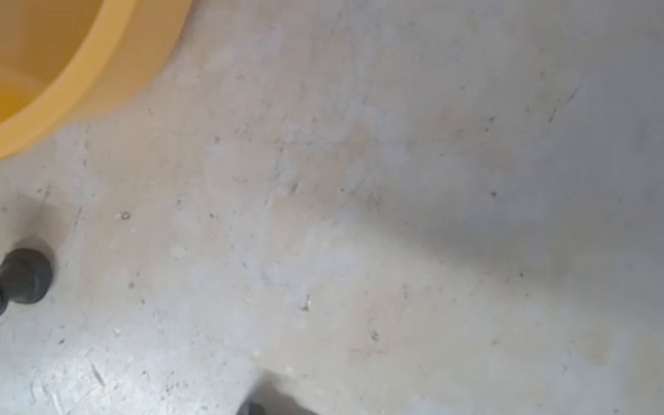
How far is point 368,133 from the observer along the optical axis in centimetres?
15.5

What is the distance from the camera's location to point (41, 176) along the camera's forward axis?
0.526 feet

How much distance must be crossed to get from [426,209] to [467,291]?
2.3 centimetres

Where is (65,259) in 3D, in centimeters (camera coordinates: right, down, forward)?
(-8.5, 1.6, 16.4)

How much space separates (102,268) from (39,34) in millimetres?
70

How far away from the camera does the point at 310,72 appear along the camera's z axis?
0.502 ft

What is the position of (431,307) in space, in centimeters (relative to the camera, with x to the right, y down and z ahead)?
(2.5, 2.5, 16.2)

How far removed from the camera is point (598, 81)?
0.498ft

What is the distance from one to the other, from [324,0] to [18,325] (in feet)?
0.446

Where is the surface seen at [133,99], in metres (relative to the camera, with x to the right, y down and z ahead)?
(-0.060, -0.030, 0.155)

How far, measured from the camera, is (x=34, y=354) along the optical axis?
0.556 ft

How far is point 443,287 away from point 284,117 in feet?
0.201

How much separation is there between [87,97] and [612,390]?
0.148 m

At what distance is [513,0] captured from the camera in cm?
14.9

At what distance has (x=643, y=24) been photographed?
150 mm

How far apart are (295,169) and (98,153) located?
2.40 inches

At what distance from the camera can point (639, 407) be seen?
164 millimetres

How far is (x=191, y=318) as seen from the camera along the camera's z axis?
16.5cm
